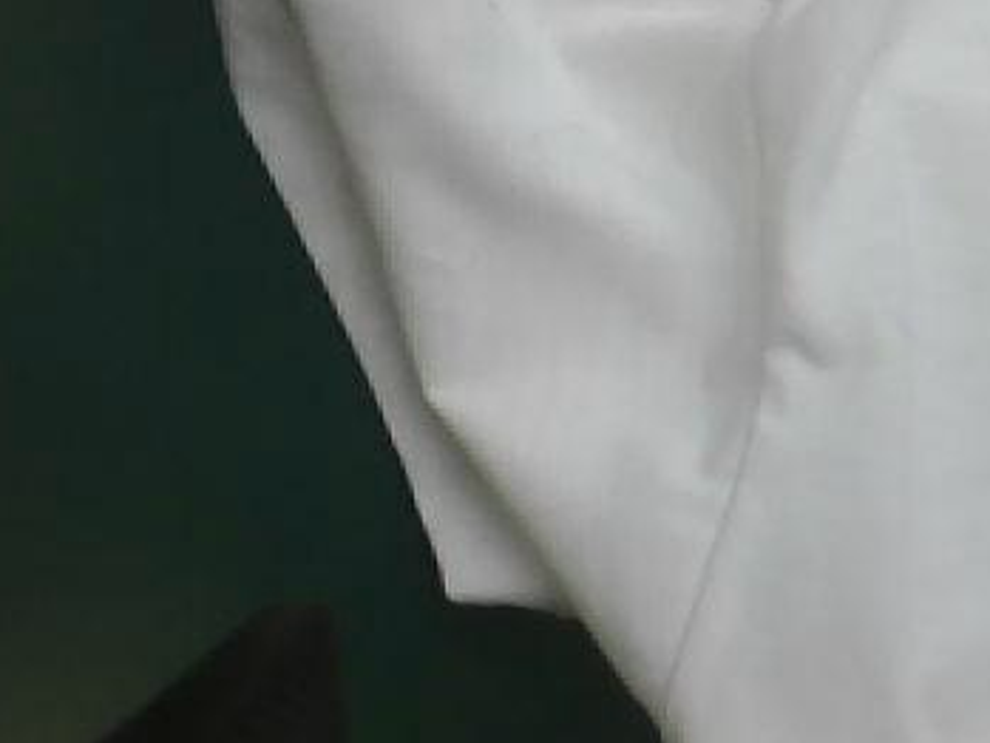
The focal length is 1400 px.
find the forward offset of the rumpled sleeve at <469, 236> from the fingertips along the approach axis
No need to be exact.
Roughly 13 centimetres ahead of the tips.
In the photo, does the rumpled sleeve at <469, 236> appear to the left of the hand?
Yes.
